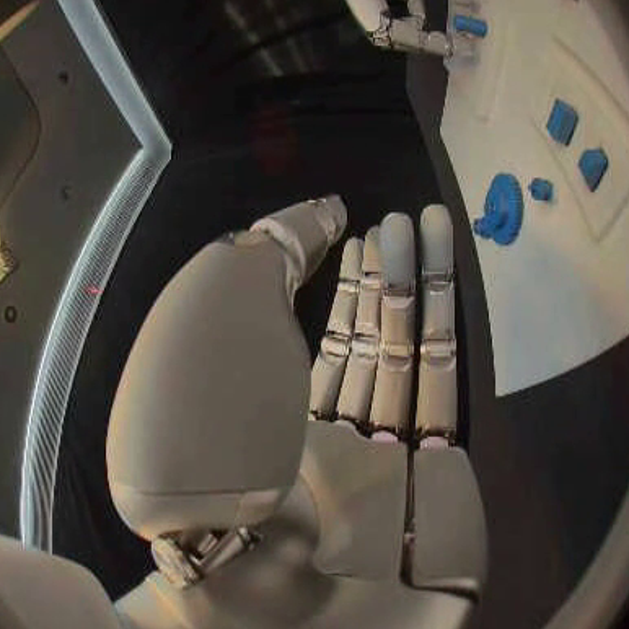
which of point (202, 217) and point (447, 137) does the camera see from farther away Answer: Point (202, 217)
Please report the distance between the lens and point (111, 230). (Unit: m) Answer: 0.984 meters
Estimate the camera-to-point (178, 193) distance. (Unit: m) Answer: 1.050 meters
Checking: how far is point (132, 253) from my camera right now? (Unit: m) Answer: 1.001 meters
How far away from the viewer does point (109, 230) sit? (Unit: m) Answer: 0.974 meters
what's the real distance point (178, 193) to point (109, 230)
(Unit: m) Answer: 0.531 meters
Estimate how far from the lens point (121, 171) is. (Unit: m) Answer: 0.995 meters
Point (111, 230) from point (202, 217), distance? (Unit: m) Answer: 0.747 meters
